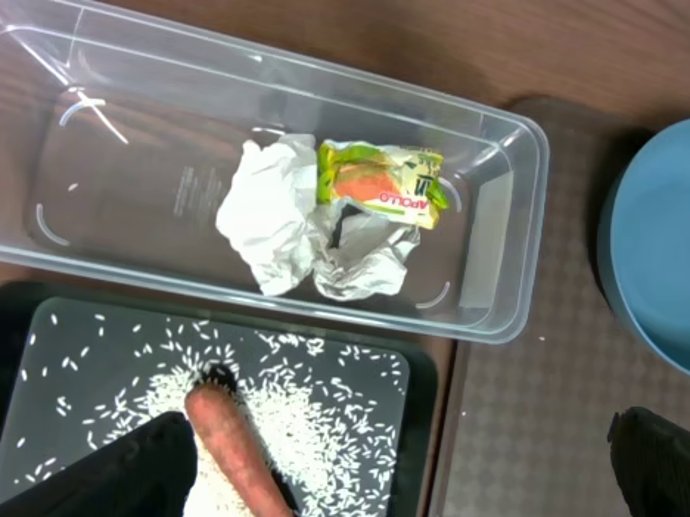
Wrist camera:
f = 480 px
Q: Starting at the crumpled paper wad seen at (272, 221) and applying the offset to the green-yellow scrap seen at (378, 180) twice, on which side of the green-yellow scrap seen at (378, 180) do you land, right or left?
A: right
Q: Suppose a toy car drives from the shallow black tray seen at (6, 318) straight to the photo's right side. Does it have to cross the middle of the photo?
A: yes
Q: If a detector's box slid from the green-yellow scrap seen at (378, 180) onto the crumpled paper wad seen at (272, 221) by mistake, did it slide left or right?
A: left
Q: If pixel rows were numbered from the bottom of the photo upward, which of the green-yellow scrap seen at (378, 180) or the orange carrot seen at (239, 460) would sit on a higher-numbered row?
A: the green-yellow scrap
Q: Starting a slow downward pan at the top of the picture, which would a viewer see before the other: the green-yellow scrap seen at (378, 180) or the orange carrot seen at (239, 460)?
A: the green-yellow scrap
